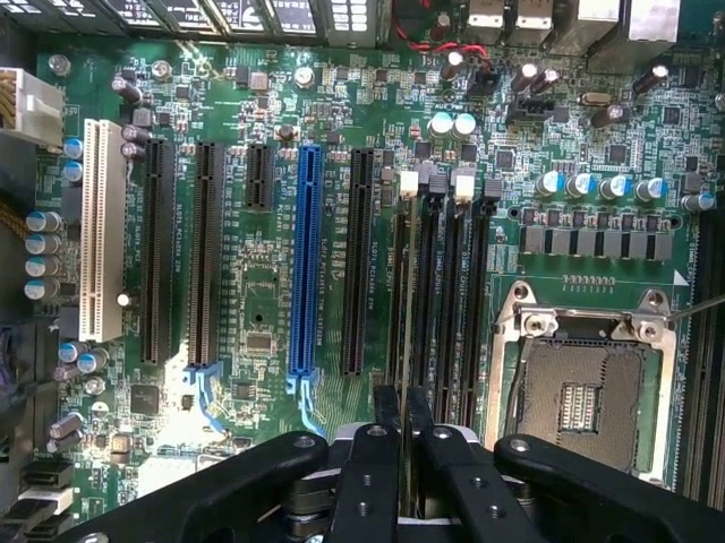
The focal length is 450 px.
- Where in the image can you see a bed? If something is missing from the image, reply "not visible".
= not visible
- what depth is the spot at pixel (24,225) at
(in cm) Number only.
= 17.6
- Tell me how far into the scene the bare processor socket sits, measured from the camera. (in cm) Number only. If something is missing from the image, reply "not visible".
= 18.4
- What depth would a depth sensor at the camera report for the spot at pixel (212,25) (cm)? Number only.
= 17.1
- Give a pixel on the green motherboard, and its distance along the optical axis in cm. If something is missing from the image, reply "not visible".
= (245,329), 18.4 cm
